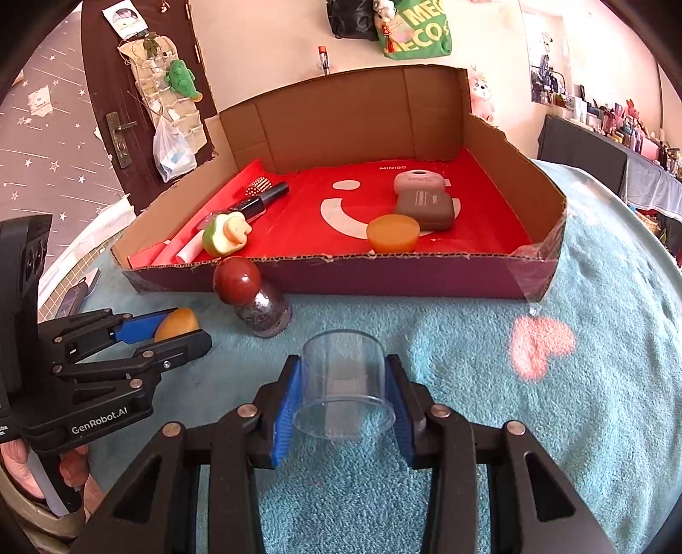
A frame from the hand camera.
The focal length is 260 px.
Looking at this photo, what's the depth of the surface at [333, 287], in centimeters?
15.6 cm
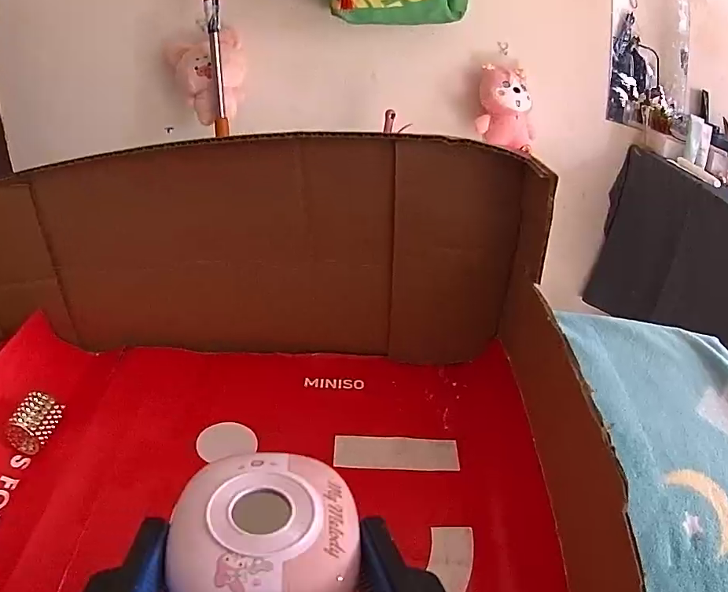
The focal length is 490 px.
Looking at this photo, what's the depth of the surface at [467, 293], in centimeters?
27.2 cm
